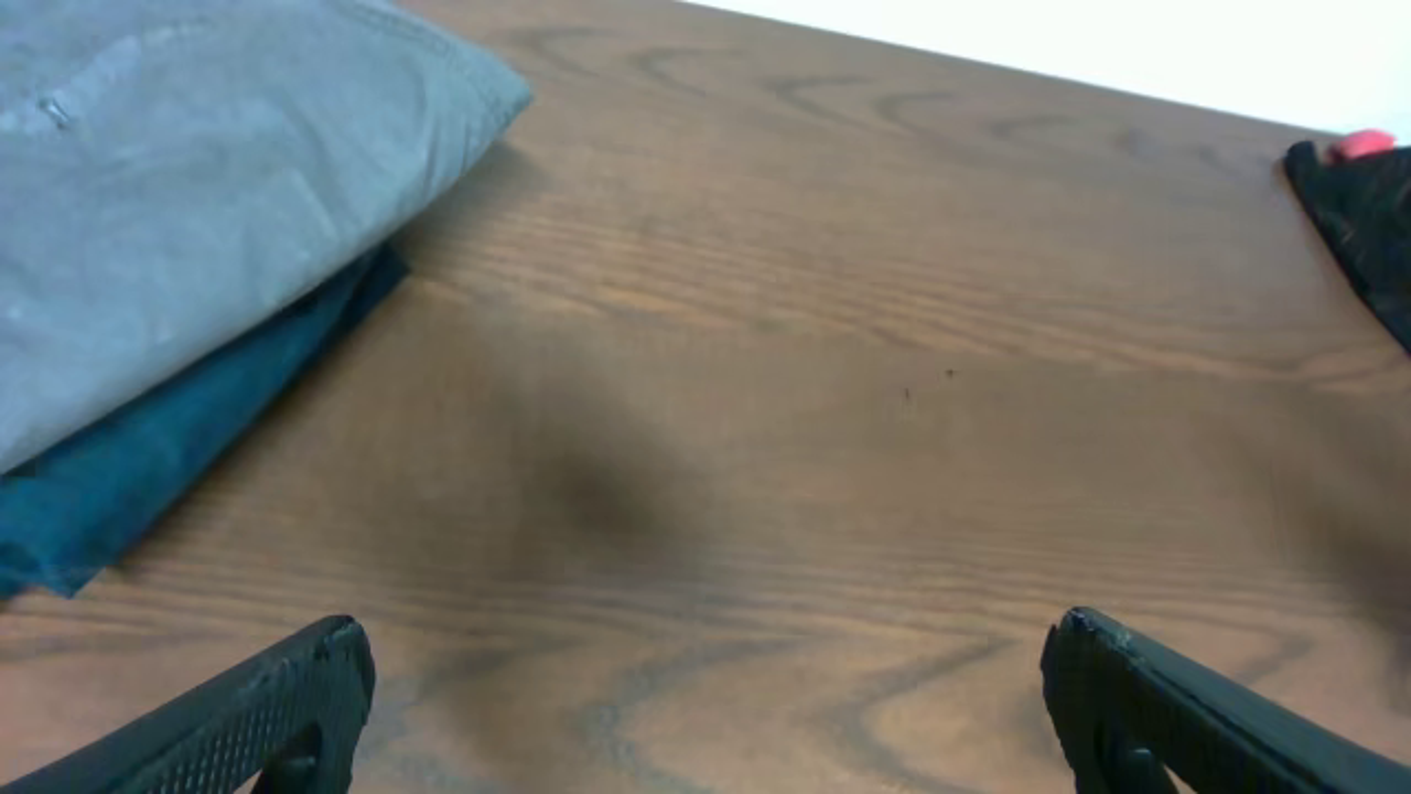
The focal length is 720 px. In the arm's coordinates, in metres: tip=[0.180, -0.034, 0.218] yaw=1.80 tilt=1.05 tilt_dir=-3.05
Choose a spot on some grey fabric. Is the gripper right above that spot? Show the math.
Grey fabric: at (237, 133)
Where the gripper would land: (566, 791)
Gap right in the image ~ -0.165 m
Gap up in the image ~ 0.218 m
Image right, in the arm's axes = (cos(yaw), sin(yaw)) = (cos(1.80), sin(1.80)) = (-0.227, 0.974)
Image up, in the arm's axes = (-sin(yaw), cos(yaw)) = (-0.974, -0.227)
Move = gap right * image right + gap up * image up = -0.165 * (-0.227, 0.974) + 0.218 * (-0.974, -0.227) = (-0.175, -0.210) m
Target = tip + move = (0.180, -0.034) + (-0.175, -0.210) = (0.005, -0.244) m
Distance to move = sqrt((-0.175)**2 + (-0.210)**2) = 0.273 m
Lined up (within 0.02 m)? 0.273 >= 0.02, so no
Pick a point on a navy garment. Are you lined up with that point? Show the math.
Navy garment: at (84, 497)
Where the gripper would land: (566, 791)
Gap right in the image ~ -0.171 m
Gap up in the image ~ 0.075 m
Image right, in the arm's axes = (cos(yaw), sin(yaw)) = (cos(1.80), sin(1.80)) = (-0.227, 0.974)
Image up, in the arm's axes = (-sin(yaw), cos(yaw)) = (-0.974, -0.227)
Move = gap right * image right + gap up * image up = -0.171 * (-0.227, 0.974) + 0.075 * (-0.974, -0.227) = (-0.034, -0.184) m
Target = tip + move = (0.180, -0.034) + (-0.034, -0.184) = (0.146, -0.218) m
Distance to move = sqrt((-0.034)**2 + (-0.184)**2) = 0.187 m
Lined up (within 0.02 m)? 0.187 >= 0.02, so no
